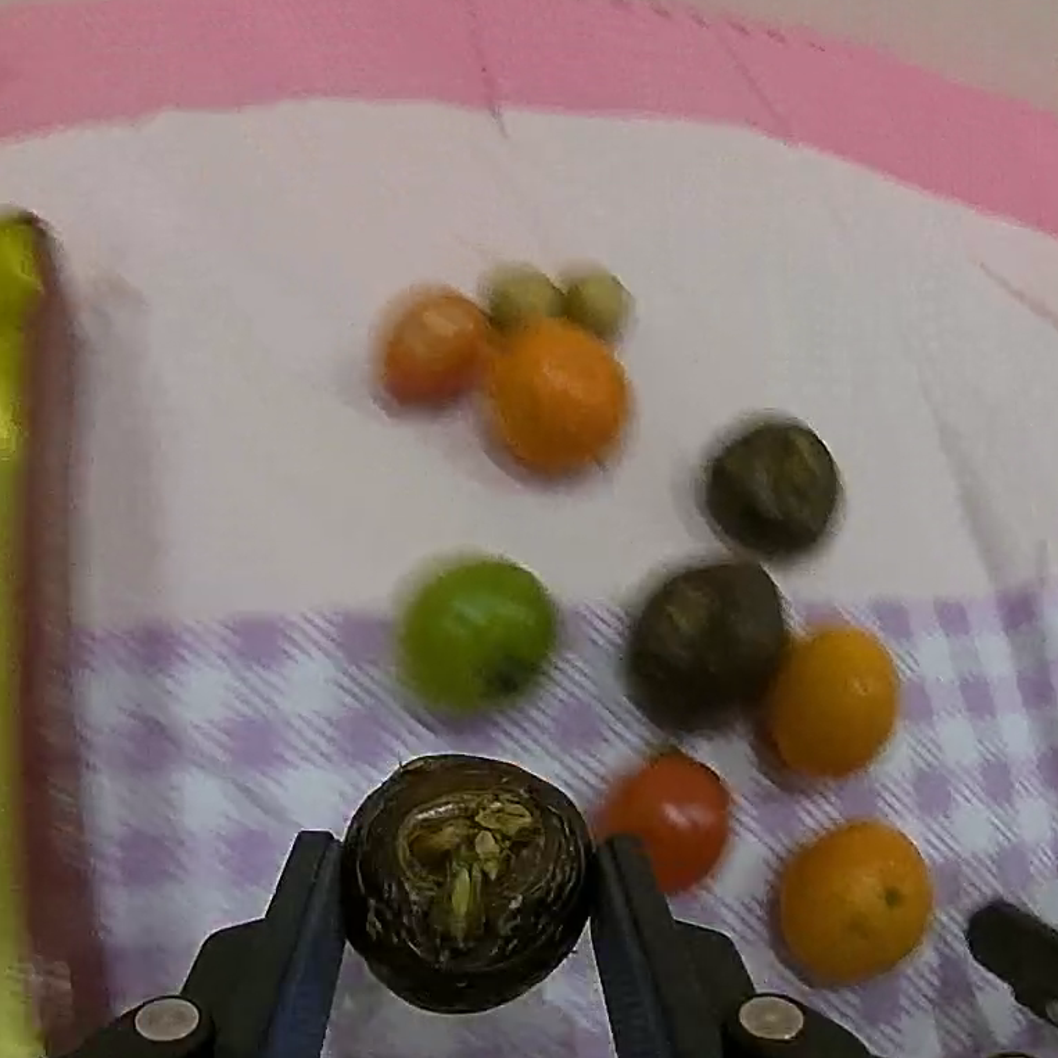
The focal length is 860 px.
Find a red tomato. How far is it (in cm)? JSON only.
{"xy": [671, 800], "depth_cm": 17.8}
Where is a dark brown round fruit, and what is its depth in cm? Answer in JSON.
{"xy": [463, 895], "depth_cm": 10.9}
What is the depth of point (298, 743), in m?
0.200
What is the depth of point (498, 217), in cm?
29.2
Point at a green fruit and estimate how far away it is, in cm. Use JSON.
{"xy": [479, 626], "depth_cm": 18.3}
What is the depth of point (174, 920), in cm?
17.8
